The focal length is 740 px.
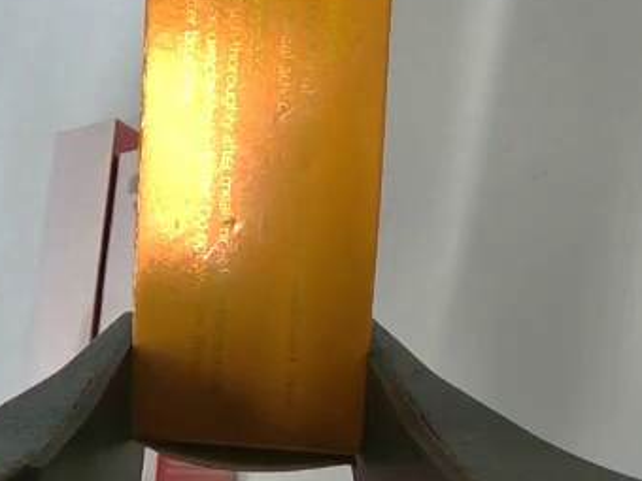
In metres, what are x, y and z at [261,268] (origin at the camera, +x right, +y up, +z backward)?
(-0.010, -0.005, -0.119)

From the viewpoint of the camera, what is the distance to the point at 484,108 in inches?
12.45

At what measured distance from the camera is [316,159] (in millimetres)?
119

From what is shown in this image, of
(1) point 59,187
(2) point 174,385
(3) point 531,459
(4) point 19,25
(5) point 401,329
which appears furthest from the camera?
(4) point 19,25

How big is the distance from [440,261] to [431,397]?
20.9cm

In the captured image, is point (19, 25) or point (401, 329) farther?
point (19, 25)

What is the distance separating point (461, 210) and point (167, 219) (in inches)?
8.17

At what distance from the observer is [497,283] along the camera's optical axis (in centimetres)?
29.3

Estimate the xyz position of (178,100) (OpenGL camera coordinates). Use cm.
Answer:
(-2.3, 2.3, -11.8)

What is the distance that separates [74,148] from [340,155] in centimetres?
25.9

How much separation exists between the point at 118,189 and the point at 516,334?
0.583ft

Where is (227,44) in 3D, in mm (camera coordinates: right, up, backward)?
(-15, 31, -118)

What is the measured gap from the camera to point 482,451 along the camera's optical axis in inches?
3.26

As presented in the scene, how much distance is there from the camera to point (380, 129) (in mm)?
120

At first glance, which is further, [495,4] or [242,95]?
[495,4]

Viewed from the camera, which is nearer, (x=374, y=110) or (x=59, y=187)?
(x=374, y=110)

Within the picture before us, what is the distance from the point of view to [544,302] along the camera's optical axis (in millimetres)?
284

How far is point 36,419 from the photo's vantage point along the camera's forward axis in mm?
89

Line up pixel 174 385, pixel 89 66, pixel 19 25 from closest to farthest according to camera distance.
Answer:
1. pixel 174 385
2. pixel 89 66
3. pixel 19 25

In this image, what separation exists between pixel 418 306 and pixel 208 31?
0.674ft

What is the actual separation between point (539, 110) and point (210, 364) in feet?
0.741

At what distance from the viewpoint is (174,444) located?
119 mm

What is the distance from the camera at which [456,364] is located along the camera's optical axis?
292mm
